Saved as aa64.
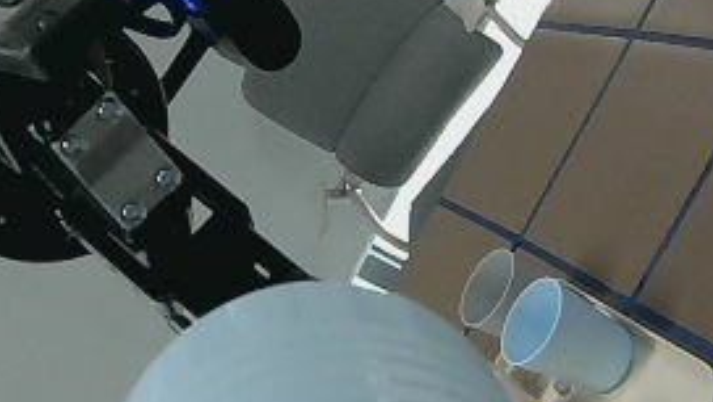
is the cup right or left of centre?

Right

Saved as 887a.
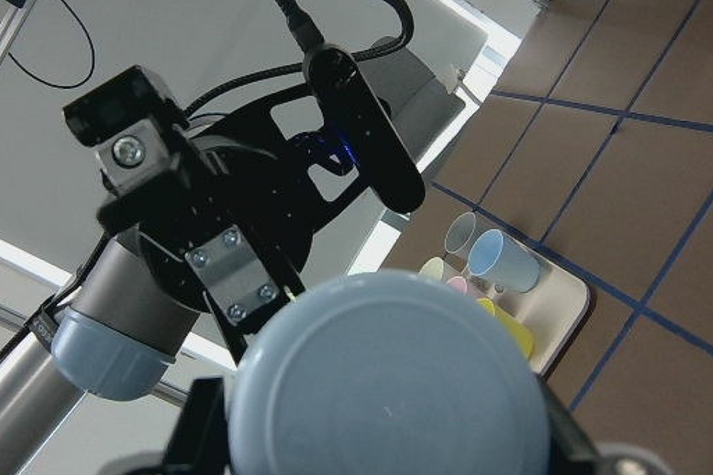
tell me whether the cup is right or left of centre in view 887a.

Right

